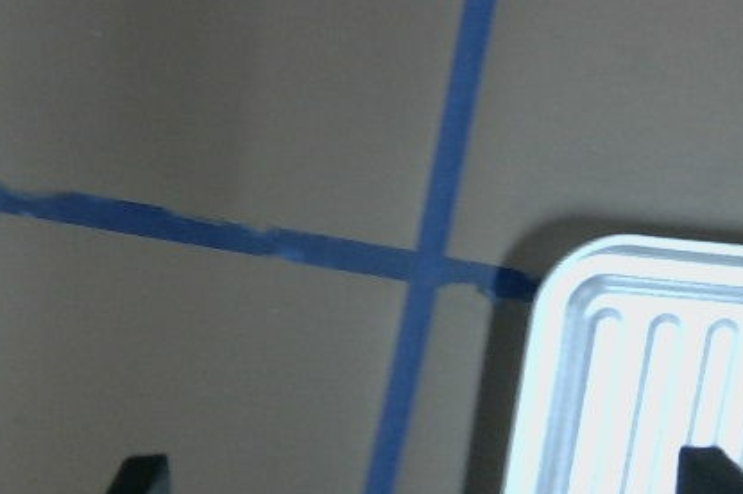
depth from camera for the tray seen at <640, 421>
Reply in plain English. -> About 27.7 cm from the camera.
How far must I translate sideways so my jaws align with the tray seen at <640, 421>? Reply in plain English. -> 8.2 cm right, approximately.
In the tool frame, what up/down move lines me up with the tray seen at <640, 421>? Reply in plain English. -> It's 3.9 cm down in the gripper's frame.
